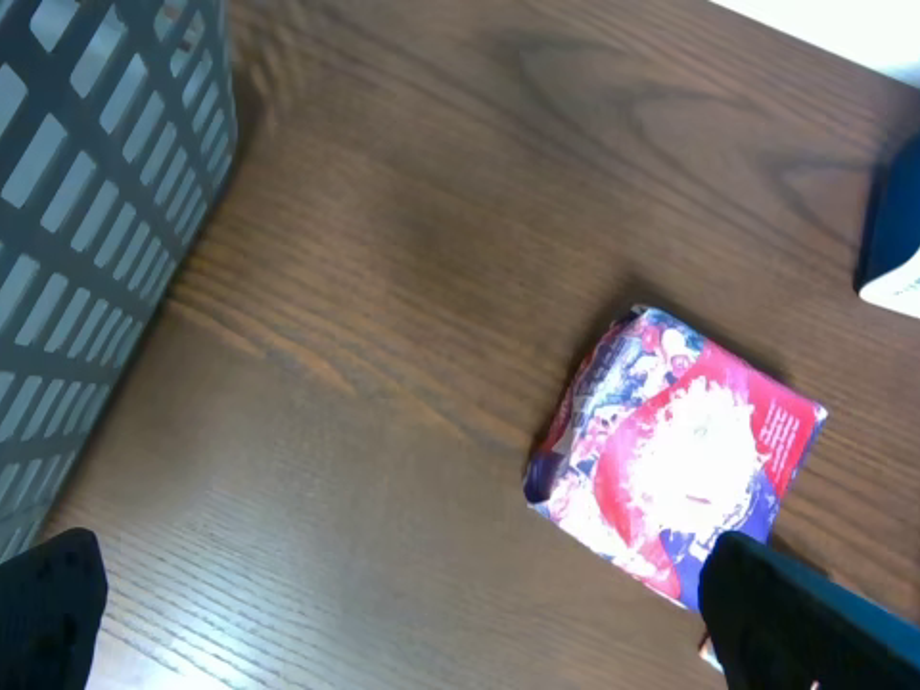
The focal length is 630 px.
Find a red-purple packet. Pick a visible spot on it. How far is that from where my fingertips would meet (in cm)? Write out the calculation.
Where the fingertips would meet: at (394, 566), depth: about 9.5 cm
Red-purple packet: at (671, 453), depth: about 32.2 cm
Ahead = object depth - fingertip depth = 32.2 - 9.5 = 22.7 cm
Right of the fingertips: about 14.1 cm
Down from the fingertips: about 2.2 cm
Total distance = sqrt(ahead^2 + right^2 + down^2) = sqrt(22.7^2 + 14.1^2 + 2.2^2) = 26.8 cm
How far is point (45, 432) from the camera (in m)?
0.261
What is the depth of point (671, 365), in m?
0.334
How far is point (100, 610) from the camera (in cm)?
9.6
